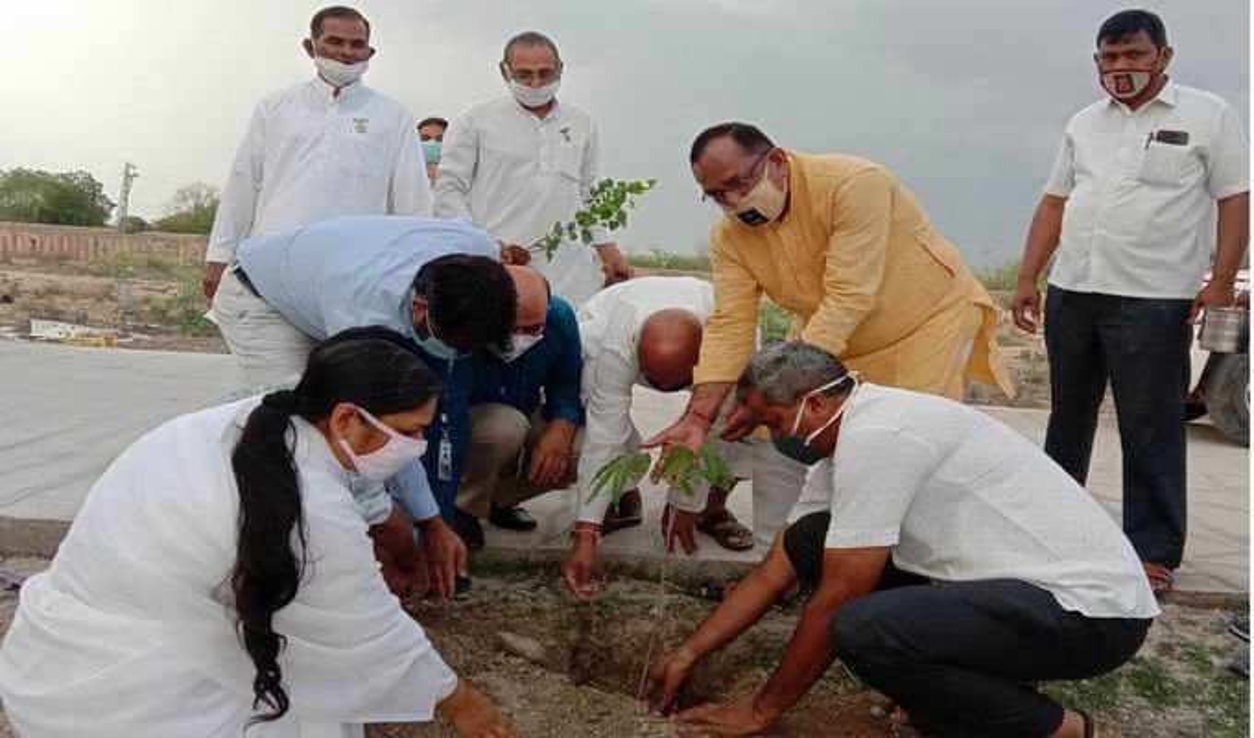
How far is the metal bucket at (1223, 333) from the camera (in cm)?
357.0
